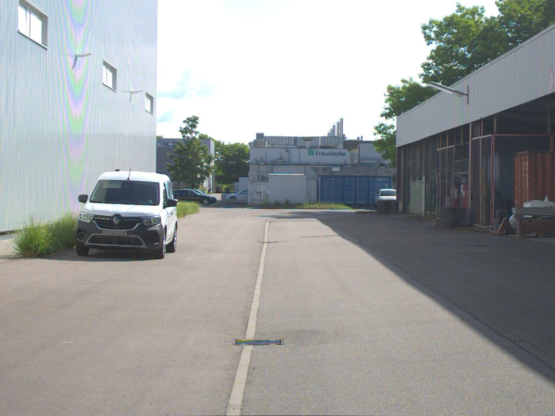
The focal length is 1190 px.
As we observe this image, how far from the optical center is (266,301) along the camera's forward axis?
1665cm

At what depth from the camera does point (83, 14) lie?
41054mm

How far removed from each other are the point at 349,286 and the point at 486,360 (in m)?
8.07

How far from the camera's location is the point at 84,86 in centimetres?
4177

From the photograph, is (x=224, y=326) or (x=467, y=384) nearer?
(x=467, y=384)

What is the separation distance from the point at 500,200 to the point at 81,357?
111ft

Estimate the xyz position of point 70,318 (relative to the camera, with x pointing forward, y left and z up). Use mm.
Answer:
(13646, 2369, -1259)

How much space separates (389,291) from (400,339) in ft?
18.3

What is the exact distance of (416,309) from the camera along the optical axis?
14.9 metres

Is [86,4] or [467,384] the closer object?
[467,384]

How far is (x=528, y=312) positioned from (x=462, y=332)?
6.84 ft

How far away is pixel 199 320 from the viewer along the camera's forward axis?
14.0 metres

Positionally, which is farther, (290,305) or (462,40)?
(462,40)

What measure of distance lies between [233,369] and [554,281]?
9444mm

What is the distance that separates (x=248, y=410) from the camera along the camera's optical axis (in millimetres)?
8504

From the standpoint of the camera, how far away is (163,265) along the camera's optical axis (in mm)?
22556

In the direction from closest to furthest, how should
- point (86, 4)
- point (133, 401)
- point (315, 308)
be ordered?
point (133, 401), point (315, 308), point (86, 4)

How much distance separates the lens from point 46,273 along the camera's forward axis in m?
19.8

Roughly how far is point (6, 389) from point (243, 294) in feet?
28.6

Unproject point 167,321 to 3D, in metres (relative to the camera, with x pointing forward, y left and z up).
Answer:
(13.80, 1.28, -1.31)

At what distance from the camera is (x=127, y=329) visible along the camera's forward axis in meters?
13.0

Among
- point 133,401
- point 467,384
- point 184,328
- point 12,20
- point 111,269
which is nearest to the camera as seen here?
point 133,401

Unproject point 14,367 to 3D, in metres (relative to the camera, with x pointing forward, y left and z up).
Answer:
(9.94, 2.20, -1.33)
